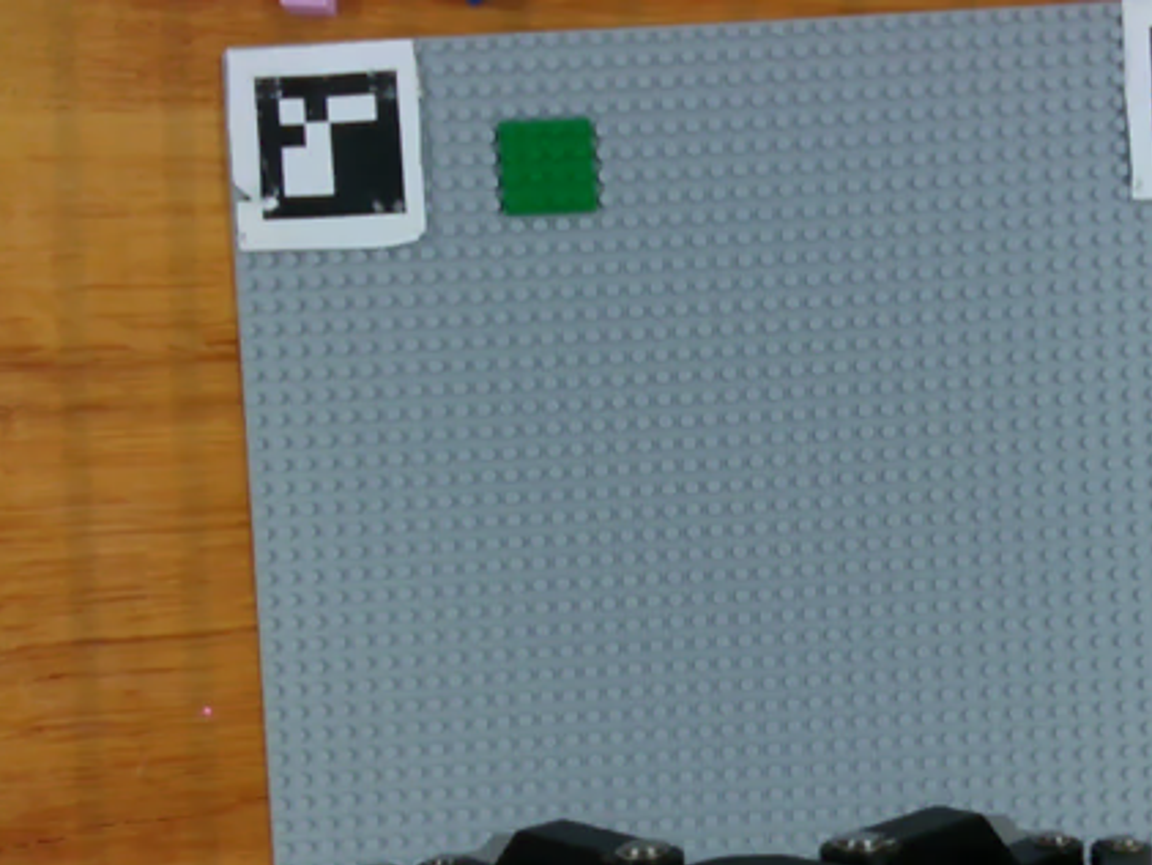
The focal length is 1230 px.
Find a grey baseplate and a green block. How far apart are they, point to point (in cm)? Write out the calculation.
Grey baseplate: pixel (789, 491), depth: about 44.2 cm
Green block: pixel (545, 149), depth: about 43.7 cm
Offset in the image plane: about 14.8 cm
Depth offset = 44.2 - 43.7 = 0.5 cm
Straight-line distance = sqrt(offset in the image plane^2 + depth offset^2) = sqrt(14.8^2 + 0.5^2) = 14.8 cm
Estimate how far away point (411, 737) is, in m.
0.44
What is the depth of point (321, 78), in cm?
43.7
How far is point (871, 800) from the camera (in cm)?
44.5
